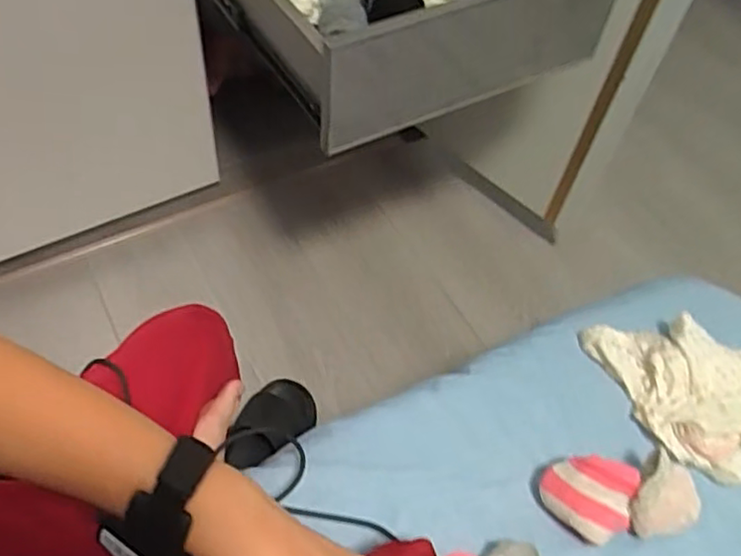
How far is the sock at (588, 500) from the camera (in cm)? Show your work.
Endpoints: (536, 483), (641, 483)
Actual span ≈ 9.0 cm
Span in pixels = 641 - 536 = 105 px
Focal length ≈ 650 px
Depth = focal length * actual span / span in pixels = 650 * 9.0 / 105 = 55.7 cm
